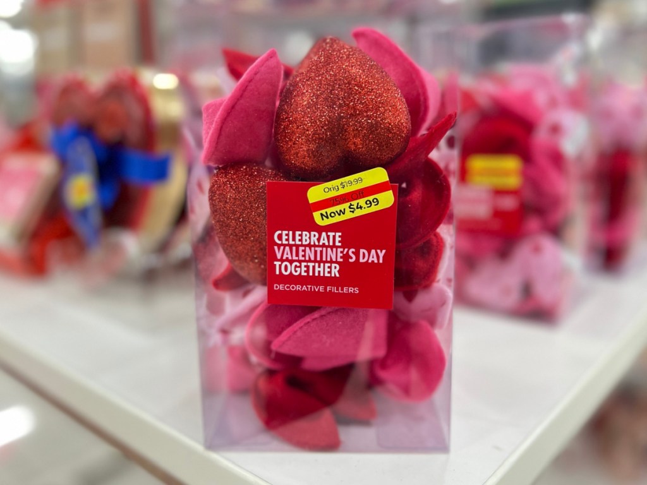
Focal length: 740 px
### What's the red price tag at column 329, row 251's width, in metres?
0.051 metres

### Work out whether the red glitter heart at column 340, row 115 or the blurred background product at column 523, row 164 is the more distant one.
the blurred background product

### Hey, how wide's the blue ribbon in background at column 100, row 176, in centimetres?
7.9 centimetres

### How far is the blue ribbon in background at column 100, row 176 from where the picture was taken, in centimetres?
51.6 centimetres

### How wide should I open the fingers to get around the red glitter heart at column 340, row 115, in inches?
2.1 inches

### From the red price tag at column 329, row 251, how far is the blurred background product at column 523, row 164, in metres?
0.219 metres

